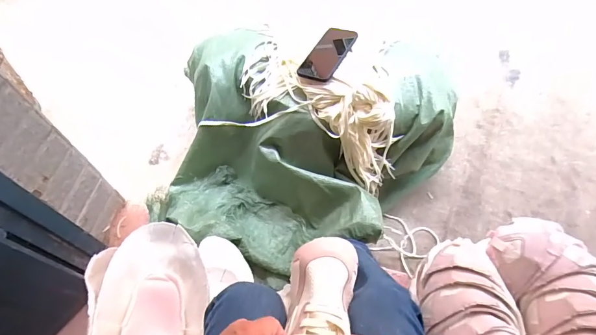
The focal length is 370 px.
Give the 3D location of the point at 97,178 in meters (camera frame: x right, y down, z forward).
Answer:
(-0.479, 0.027, 0.879)

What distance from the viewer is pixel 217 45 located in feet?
3.096

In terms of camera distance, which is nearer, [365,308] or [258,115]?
[365,308]

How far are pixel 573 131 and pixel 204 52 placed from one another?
1.167 m

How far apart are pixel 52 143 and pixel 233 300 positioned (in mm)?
529

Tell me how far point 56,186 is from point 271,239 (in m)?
0.481

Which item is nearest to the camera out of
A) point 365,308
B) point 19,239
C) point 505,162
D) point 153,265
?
point 365,308

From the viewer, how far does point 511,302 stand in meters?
0.622

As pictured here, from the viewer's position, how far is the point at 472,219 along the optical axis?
100.2cm

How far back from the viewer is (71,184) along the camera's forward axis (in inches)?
31.37

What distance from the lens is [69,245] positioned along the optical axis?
0.792 meters

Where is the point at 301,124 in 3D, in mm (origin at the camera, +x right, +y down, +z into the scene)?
(8, -98, 833)

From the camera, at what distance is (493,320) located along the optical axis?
1.984 ft

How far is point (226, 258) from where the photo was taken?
756 millimetres

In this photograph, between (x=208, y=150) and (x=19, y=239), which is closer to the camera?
(x=19, y=239)

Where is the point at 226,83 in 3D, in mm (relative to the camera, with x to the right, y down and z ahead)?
(-173, -204, 894)

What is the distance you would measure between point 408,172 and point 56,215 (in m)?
0.797

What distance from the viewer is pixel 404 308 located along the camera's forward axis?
0.462 m

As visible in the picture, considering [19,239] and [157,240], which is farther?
[19,239]

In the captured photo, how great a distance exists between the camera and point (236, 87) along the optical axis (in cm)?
90.3

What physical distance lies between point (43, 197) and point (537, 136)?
1360 millimetres

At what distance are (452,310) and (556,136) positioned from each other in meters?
0.867

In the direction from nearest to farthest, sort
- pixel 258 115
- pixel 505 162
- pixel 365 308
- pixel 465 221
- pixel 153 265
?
1. pixel 365 308
2. pixel 153 265
3. pixel 258 115
4. pixel 465 221
5. pixel 505 162
